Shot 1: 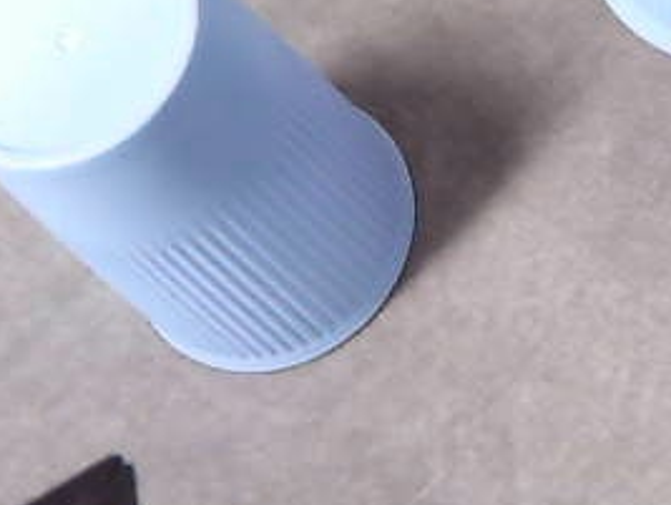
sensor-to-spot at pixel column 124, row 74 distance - 223 millimetres
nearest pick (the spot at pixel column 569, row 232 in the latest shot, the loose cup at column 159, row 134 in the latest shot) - the loose cup at column 159, row 134 in the latest shot
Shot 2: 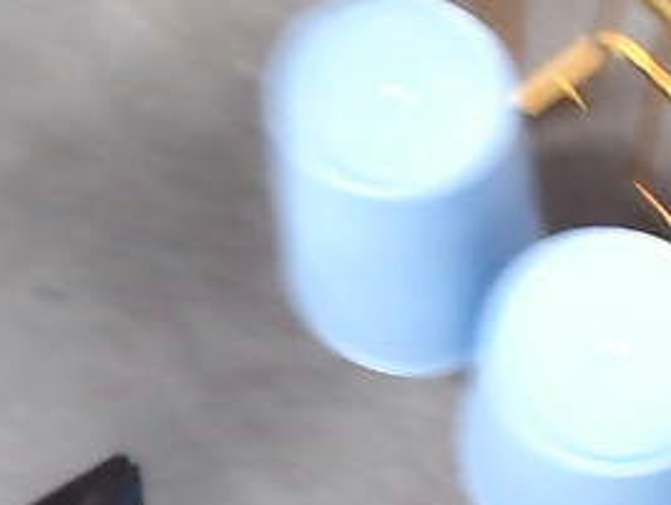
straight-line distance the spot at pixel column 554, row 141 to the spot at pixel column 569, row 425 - 199 millimetres
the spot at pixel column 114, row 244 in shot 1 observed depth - 250 millimetres
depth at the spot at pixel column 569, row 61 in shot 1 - 310 millimetres
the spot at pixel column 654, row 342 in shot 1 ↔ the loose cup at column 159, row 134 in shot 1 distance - 134 millimetres
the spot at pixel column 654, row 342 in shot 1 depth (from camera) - 278 millimetres
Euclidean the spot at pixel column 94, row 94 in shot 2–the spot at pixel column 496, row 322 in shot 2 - 251 millimetres
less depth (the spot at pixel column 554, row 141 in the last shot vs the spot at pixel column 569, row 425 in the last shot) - the spot at pixel column 569, row 425 in the last shot
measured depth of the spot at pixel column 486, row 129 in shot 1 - 312 millimetres
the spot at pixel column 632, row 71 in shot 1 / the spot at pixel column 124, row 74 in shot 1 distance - 146 millimetres
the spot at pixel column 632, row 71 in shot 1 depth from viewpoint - 303 millimetres
